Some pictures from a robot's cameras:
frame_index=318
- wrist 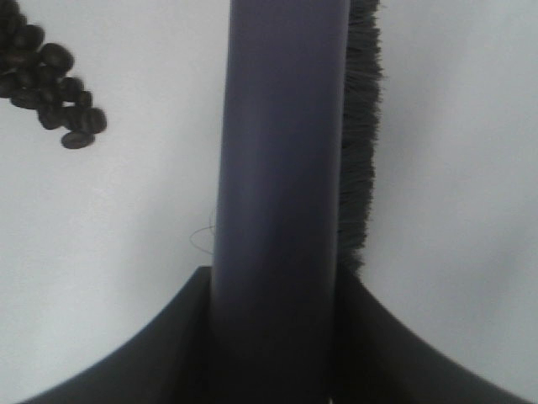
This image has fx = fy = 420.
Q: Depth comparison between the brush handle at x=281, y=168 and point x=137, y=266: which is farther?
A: Point x=137, y=266.
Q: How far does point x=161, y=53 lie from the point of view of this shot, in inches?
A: Approx. 6.4 inches.
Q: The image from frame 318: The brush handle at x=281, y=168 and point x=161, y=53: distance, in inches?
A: Approx. 4.0 inches.
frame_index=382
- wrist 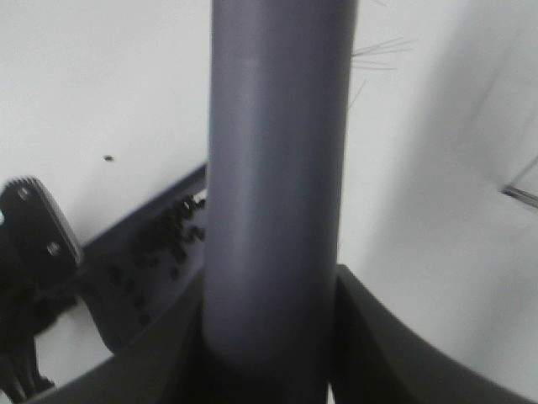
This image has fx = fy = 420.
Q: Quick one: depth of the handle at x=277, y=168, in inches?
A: Approx. 3.4 inches.
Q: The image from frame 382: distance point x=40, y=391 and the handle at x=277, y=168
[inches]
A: Approx. 9.7 inches.
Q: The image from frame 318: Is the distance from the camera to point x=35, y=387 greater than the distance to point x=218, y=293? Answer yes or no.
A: Yes.
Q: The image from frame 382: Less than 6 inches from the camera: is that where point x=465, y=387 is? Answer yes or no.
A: Yes.
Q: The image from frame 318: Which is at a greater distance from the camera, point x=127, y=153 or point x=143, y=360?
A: Point x=127, y=153.
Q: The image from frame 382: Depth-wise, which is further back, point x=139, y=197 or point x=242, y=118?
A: Point x=139, y=197.
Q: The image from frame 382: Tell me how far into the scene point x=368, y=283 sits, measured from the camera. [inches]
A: Approx. 12.2 inches.
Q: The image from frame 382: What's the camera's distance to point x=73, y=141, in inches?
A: Approx. 15.1 inches.
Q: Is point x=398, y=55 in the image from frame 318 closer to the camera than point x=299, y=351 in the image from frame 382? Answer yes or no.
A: No.
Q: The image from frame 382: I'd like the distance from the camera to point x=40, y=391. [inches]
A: Approx. 9.8 inches.
